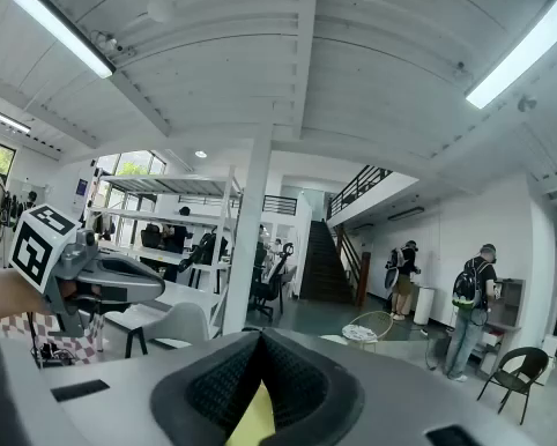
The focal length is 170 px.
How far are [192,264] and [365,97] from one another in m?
2.36

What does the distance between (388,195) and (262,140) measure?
261.2 centimetres

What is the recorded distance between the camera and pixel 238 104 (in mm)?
1870

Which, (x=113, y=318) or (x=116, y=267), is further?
(x=113, y=318)

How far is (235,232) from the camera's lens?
6.955 feet

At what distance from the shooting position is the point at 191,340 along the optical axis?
35.80 inches

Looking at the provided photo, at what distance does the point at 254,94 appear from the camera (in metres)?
1.71

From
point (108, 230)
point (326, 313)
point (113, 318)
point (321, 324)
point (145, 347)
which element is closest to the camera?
point (145, 347)

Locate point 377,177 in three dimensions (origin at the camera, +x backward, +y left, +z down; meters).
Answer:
(-4.156, -2.508, -1.196)

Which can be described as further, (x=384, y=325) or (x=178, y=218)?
(x=384, y=325)

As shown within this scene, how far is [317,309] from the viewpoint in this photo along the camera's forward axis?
301.2 cm

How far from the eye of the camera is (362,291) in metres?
3.63

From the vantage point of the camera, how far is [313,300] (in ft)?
11.60

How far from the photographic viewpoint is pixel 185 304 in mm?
1041

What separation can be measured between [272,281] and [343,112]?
7.519 ft

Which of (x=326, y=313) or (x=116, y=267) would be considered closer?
(x=116, y=267)

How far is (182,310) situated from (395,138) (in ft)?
9.64

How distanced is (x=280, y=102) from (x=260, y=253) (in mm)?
2771

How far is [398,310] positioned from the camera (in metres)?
2.94

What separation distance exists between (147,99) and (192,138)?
2.602ft

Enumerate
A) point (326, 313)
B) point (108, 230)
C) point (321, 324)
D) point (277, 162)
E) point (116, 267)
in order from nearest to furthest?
1. point (116, 267)
2. point (321, 324)
3. point (326, 313)
4. point (108, 230)
5. point (277, 162)

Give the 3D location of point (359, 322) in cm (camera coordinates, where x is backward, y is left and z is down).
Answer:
(-246.0, -136.7, 160.2)

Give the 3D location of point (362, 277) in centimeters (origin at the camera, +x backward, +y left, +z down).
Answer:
(-369.6, -194.1, 122.1)
